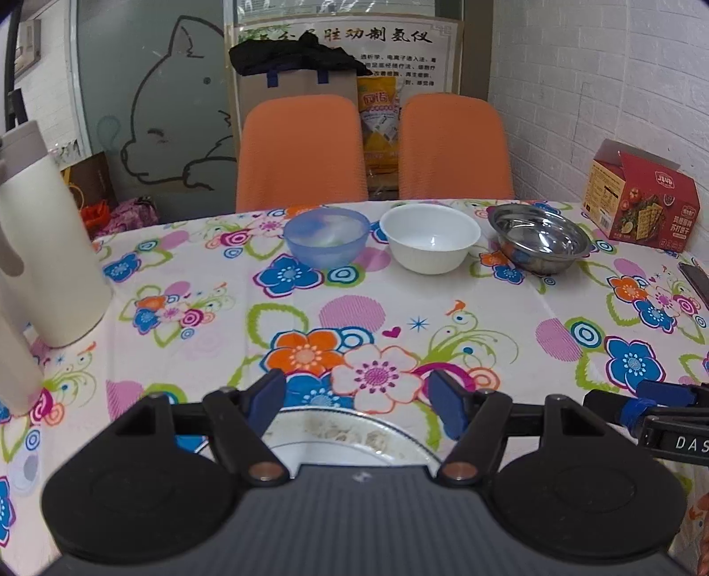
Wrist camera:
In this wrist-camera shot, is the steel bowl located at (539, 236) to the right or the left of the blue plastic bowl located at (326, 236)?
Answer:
right
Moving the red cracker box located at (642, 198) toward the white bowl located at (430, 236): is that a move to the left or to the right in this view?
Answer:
left
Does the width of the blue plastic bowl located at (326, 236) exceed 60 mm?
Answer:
Yep
